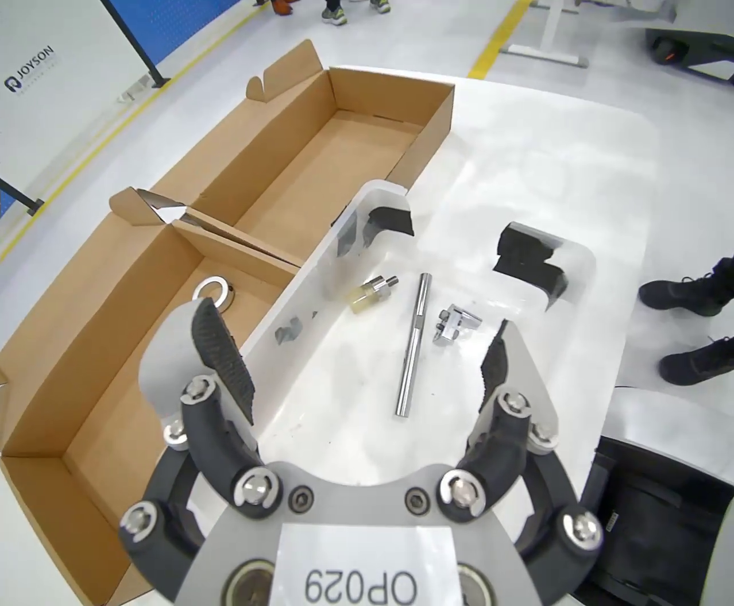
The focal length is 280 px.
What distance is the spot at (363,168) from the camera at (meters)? Around 0.402 m.
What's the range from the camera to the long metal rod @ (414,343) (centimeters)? 27.8 cm, roughly.
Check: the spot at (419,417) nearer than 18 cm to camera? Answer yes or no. no
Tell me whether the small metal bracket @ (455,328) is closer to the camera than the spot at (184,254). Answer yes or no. yes
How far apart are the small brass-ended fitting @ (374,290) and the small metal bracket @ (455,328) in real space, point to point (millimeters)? I'd say 90 mm.
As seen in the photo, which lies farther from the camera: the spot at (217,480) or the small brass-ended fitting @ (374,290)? Looks like the small brass-ended fitting @ (374,290).
